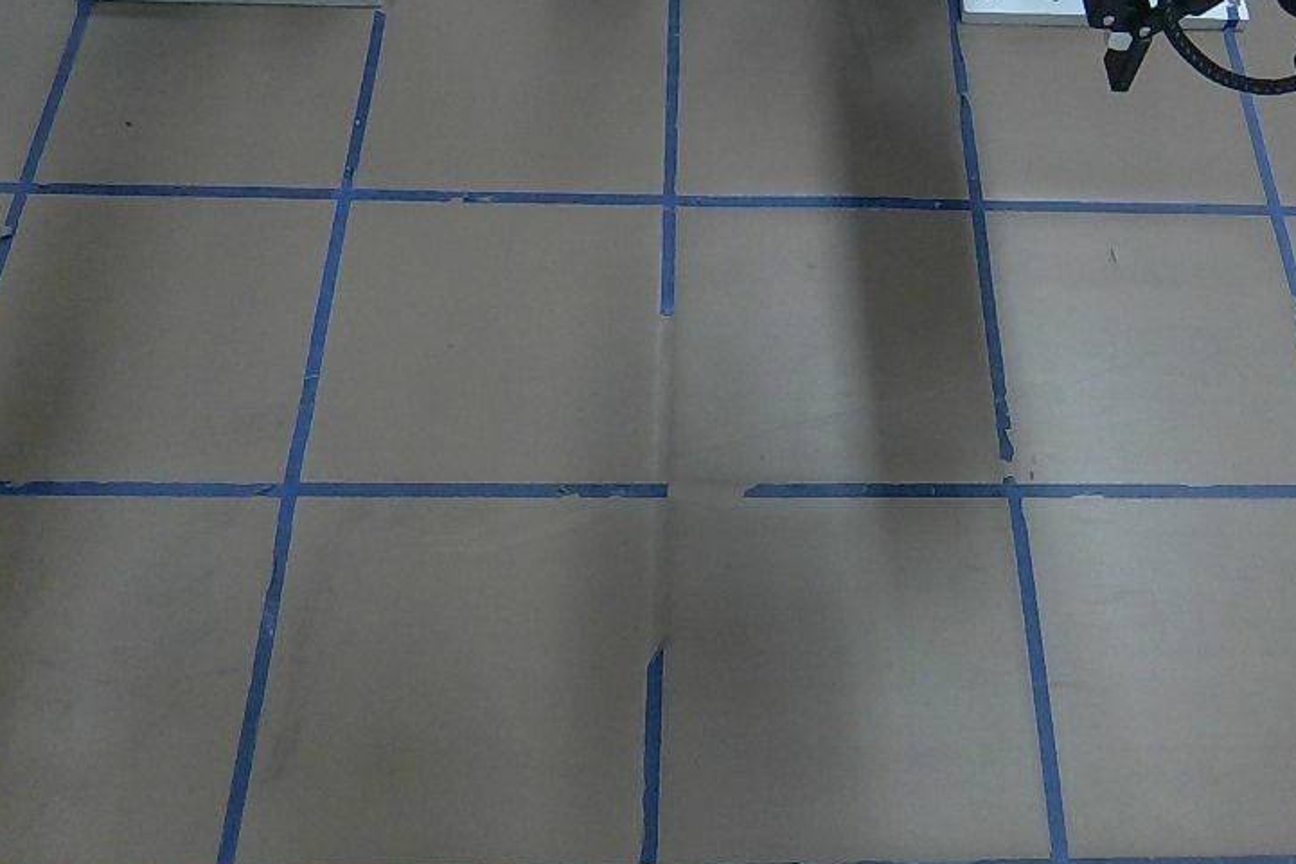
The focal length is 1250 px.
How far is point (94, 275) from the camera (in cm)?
91.1
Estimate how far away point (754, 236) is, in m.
0.95
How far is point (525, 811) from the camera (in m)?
0.74
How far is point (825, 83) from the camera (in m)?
1.03
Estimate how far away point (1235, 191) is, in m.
0.99
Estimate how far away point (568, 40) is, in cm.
104.1
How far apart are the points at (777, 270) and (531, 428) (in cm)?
21.8
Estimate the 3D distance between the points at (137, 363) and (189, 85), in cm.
24.9
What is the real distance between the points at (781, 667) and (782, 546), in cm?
7.9
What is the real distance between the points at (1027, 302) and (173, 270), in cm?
63.0
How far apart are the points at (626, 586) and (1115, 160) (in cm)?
51.6
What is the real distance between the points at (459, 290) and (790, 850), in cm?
45.2
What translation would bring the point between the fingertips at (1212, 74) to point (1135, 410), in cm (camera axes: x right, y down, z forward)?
5.7, 18.3, 31.6
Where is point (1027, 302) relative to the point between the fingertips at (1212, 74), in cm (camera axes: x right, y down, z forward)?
-1.1, 10.6, 35.8
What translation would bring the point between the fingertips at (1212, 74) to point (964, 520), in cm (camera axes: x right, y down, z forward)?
-7.3, 25.4, 27.1
